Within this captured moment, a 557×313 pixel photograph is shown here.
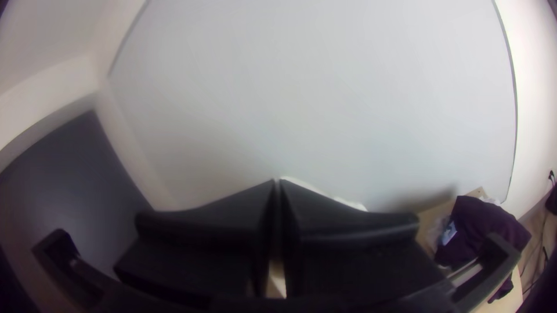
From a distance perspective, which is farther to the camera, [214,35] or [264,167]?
[264,167]

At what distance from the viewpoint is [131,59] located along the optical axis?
2.573 feet

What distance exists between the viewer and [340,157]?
0.65 meters

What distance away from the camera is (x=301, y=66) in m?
0.56

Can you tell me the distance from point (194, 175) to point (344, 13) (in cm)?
97.4

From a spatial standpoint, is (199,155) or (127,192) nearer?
(199,155)

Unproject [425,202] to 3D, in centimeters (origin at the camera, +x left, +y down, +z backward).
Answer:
(-58.8, 27.9, -60.3)

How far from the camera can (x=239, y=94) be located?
0.67 metres

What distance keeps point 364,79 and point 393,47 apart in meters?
0.13

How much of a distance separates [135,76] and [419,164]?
133.8 cm

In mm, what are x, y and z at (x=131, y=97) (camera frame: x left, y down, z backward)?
(842, -204, -902)

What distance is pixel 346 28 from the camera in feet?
1.54

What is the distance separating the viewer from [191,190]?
1.04m

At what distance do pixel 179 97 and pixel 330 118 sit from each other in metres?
0.61

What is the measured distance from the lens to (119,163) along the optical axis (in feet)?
4.41

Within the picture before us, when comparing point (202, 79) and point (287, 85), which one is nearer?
point (287, 85)

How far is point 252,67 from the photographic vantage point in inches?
24.01

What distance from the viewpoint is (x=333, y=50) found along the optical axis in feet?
1.67

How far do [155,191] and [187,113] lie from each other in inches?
35.12

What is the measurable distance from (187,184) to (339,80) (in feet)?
3.11

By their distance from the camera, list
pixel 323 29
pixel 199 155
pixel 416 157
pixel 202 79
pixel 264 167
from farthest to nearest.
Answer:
pixel 199 155, pixel 264 167, pixel 202 79, pixel 416 157, pixel 323 29

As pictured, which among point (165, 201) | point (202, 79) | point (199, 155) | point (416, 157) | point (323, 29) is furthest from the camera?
point (165, 201)

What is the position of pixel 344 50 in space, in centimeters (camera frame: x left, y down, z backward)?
(-18.2, -23.0, -50.0)
